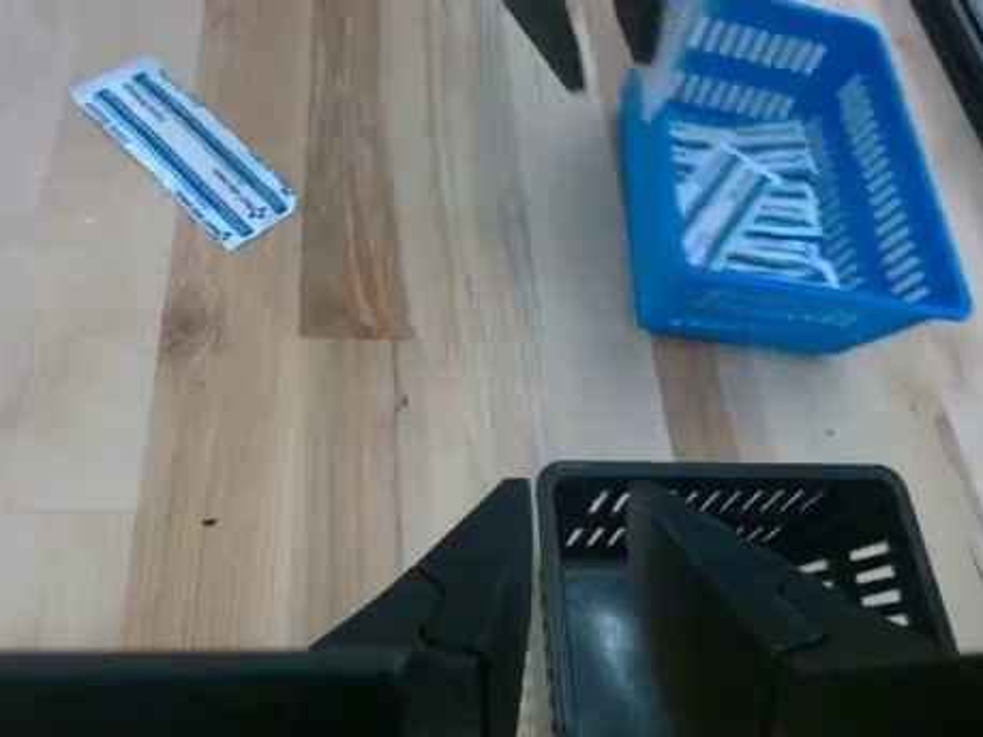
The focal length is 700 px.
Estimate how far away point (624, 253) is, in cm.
28.8
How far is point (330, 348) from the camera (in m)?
0.24
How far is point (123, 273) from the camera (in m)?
0.23
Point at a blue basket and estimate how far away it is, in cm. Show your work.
Pixel: (782, 61)
Edges: (630, 218), (915, 141)
Span in the image = sqrt((915 - 630)**2 + (218 - 141)**2) = 295 px
Physical span ~ 12.2 cm
Depth = focal length * physical span / span in the image = 700 * 12.2 / 295 = 28.9 cm
